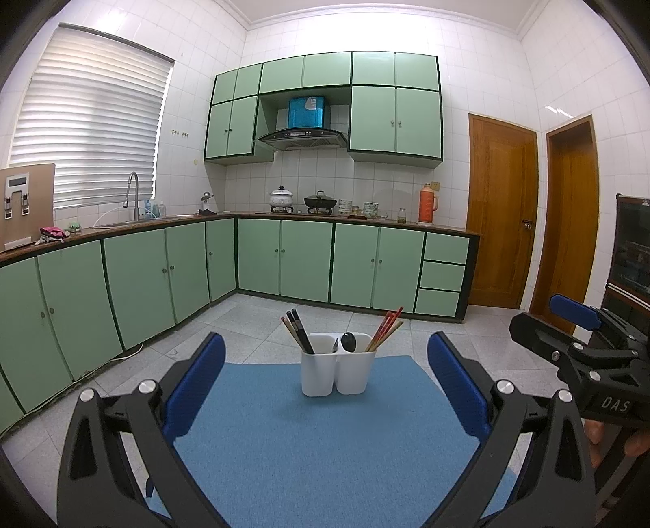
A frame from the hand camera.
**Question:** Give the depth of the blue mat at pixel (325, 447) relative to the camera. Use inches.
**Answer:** Depth: 13.9 inches.

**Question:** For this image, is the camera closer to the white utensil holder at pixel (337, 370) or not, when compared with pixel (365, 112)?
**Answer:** Yes.

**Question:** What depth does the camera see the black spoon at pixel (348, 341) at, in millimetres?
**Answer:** 513 millimetres from the camera.

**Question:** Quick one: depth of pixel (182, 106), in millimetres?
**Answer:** About 1759 millimetres from the camera.

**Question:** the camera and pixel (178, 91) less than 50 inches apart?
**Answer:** No.

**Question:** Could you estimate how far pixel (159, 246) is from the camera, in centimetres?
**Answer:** The depth is 134.3 centimetres.

